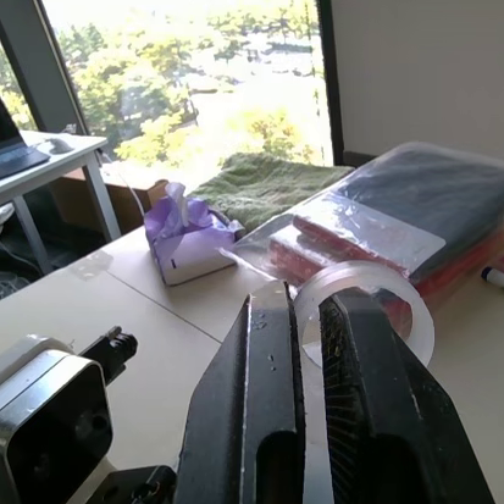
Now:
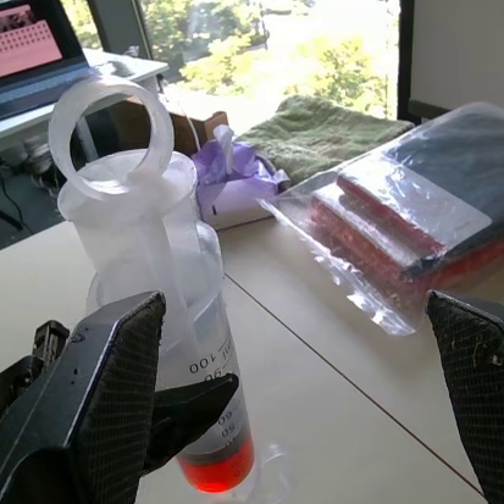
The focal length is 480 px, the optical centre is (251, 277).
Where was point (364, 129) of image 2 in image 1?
[308, 177]
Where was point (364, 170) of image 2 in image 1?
[318, 209]
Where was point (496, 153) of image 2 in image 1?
[436, 182]
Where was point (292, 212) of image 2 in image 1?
[251, 258]
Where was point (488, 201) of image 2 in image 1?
[439, 225]
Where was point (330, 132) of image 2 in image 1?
[276, 183]
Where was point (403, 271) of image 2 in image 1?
[371, 297]
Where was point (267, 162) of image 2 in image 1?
[220, 215]
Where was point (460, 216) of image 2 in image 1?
[416, 241]
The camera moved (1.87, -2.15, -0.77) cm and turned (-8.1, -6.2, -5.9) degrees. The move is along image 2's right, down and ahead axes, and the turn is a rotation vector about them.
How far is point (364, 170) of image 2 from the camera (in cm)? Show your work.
In image 1: (318, 209)
Lens distortion: small
Without the rotation = (318, 209) rotated by (8.1, 6.2, 5.9) degrees = (386, 146)
Shift in y = 146 − 170 = -24 px
Pixels from centre = 146 − 277 = -131 px
Depth = (focal length × move down − pixels from centre × move ahead) ÷ shift = (480 × (-2.15) − (-131) × (-0.77)) ÷ (-24) = (-1032 − 100.87) ÷ (-24) = -1132.87 ÷ (-24) = 47.2 cm
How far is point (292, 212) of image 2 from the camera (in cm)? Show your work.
In image 1: (251, 258)
Lens distortion: small
Without the rotation = (251, 258) rotated by (8.1, 6.2, 5.9) degrees = (309, 192)
Shift in y = 192 − 212 = -20 px
Pixels from centre = 192 − 277 = -85 px
Depth = (focal length × move down − pixels from centre × move ahead) ÷ shift = (480 × (-2.15) − (-85) × (-0.77)) ÷ (-20) = (-1032 − 65.45) ÷ (-20) = -1097.45 ÷ (-20) = 54.9 cm
